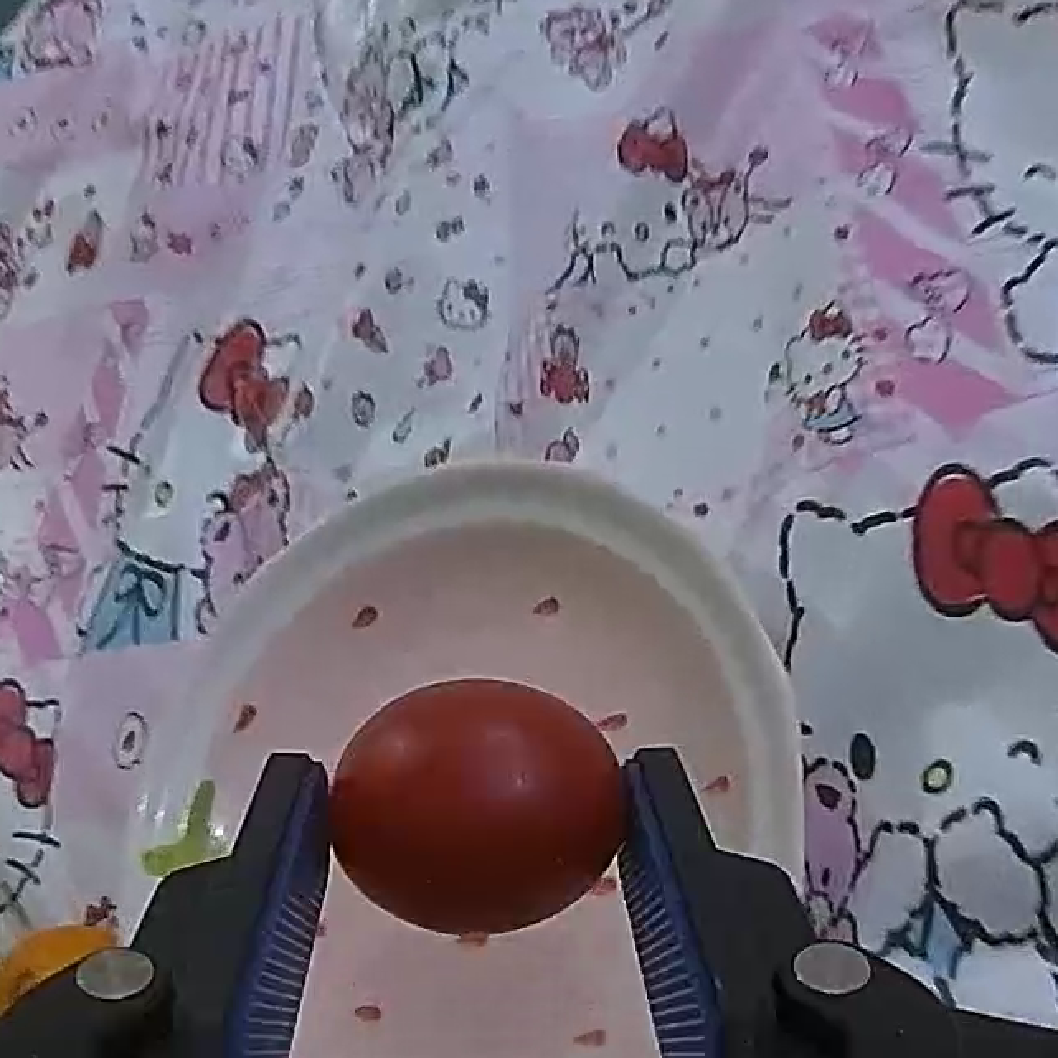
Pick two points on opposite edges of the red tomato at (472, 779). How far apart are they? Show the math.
Real span ≈ 3.2 cm
Endpoints: (460, 678), (491, 932)
Apparent span = √((491 − 460)² + (932 − 678)²) = 256 px
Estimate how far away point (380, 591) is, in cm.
29.0
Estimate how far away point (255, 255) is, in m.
0.399
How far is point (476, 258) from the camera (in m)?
0.321
